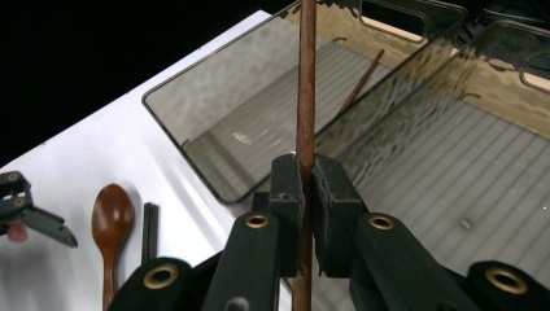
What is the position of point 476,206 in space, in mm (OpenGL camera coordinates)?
(155, -39, -214)

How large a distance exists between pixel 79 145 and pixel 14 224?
164mm

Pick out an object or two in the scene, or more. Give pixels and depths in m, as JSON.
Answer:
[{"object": "matching stick", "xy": [362, 80], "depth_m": 0.312}]

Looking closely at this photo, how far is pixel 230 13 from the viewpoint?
58.7 cm

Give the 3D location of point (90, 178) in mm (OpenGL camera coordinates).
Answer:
(-213, -26, -323)

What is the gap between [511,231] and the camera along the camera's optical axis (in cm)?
20.0

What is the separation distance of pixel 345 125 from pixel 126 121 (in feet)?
0.977

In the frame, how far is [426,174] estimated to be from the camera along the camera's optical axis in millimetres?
239

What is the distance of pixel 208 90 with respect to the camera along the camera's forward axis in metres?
0.300

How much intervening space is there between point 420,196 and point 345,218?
0.188 m

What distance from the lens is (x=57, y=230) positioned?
8.08 inches

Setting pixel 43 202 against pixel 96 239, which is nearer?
pixel 96 239

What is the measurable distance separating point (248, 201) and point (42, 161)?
0.337 meters

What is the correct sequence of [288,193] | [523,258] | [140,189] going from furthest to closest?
[140,189] → [523,258] → [288,193]

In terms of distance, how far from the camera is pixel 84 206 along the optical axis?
11.80 inches

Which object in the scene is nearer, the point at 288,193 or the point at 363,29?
the point at 288,193

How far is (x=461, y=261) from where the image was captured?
196mm

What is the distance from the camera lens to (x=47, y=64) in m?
0.442
